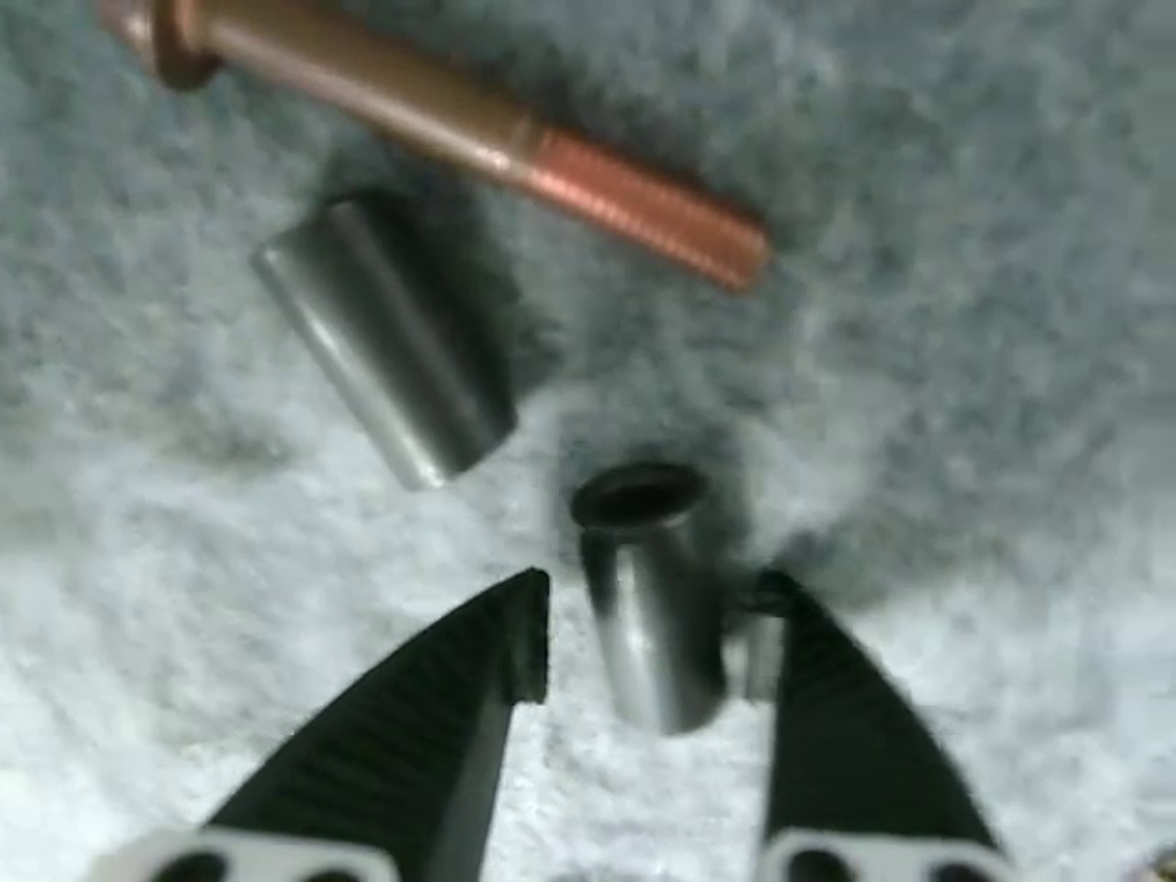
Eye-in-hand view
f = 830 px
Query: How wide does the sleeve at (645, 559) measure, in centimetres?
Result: Something like 1.5 cm.
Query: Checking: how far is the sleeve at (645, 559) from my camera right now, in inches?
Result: Around 3.6 in.
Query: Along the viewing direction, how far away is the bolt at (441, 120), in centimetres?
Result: Approximately 7.6 cm.
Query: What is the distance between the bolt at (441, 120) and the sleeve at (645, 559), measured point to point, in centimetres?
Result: About 4.9 cm apart.
